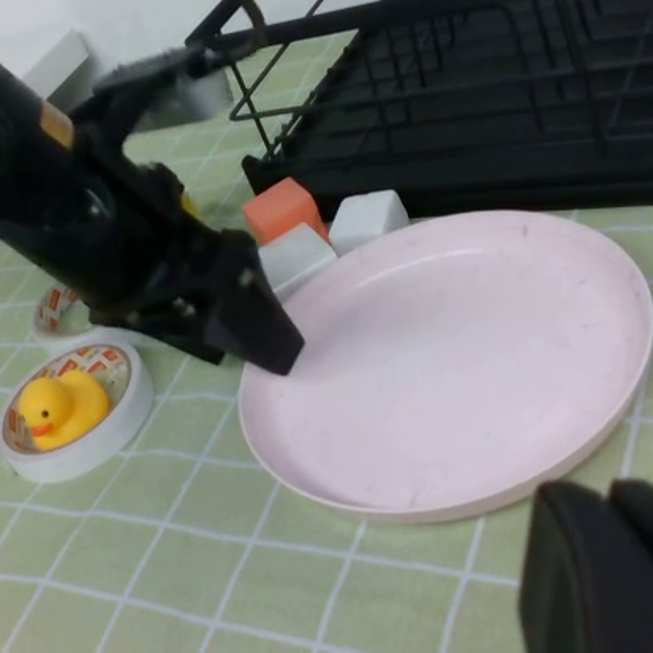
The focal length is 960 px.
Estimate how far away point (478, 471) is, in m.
0.398
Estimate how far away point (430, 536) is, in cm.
38.6
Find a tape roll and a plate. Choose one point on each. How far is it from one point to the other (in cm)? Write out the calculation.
Tape roll: pixel (114, 364), depth ~ 54.3 cm
Plate: pixel (479, 343), depth ~ 44.7 cm
Gap across the image ~ 18.1 cm
Depth gap = 54.3 - 44.7 = 9.6 cm
Straight-line distance = sqrt(gap across the image**2 + depth gap**2) = sqrt(18.1**2 + 9.6**2) = 20.5 cm
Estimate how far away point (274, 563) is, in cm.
40.8
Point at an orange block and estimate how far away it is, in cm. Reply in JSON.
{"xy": [286, 206], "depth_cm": 53.7}
